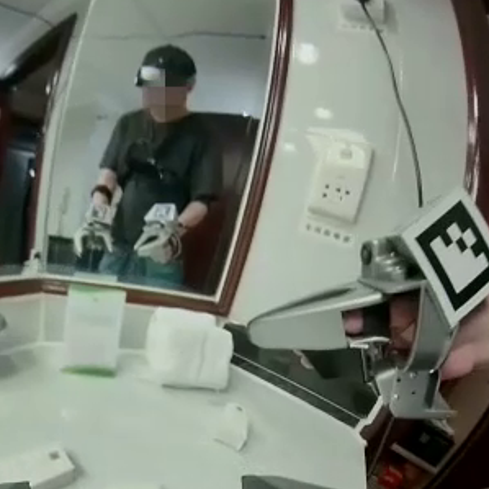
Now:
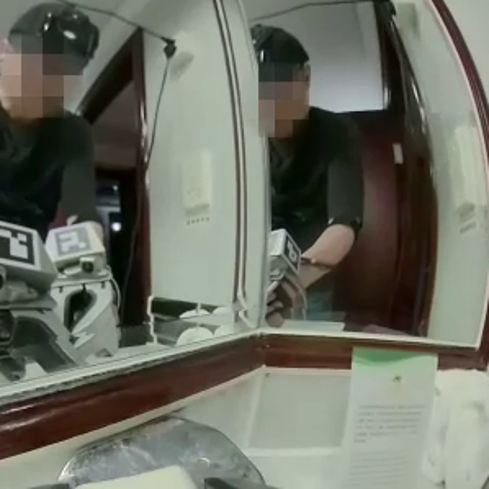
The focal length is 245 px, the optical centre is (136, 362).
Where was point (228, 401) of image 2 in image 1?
[20, 309]
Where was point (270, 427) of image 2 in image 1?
[52, 329]
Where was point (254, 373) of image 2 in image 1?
[37, 296]
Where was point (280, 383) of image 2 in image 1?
[53, 304]
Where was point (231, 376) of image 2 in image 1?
[20, 296]
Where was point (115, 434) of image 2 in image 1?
out of view
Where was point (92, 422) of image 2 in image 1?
out of view
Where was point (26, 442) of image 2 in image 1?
out of view
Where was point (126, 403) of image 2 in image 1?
out of view
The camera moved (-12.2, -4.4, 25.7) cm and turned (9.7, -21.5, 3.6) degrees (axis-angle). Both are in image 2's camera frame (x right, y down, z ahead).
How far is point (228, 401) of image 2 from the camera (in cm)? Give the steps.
In image 1: (20, 309)
Lens distortion: too large to triangulate
Estimated depth ~ 20.4 cm
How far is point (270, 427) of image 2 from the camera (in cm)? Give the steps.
In image 1: (52, 329)
Lens distortion: too large to triangulate
Estimated depth ~ 23.0 cm
